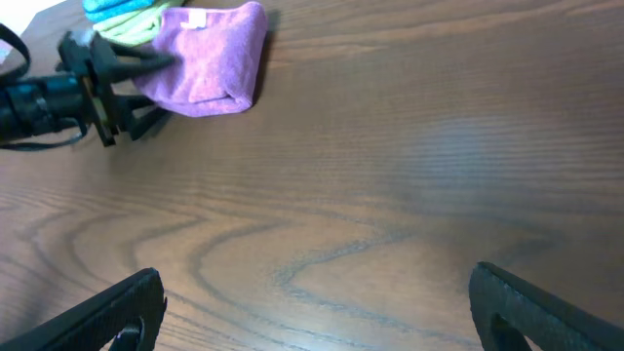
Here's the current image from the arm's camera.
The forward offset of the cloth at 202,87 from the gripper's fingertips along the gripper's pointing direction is 0.267 metres.
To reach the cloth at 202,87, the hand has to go left.
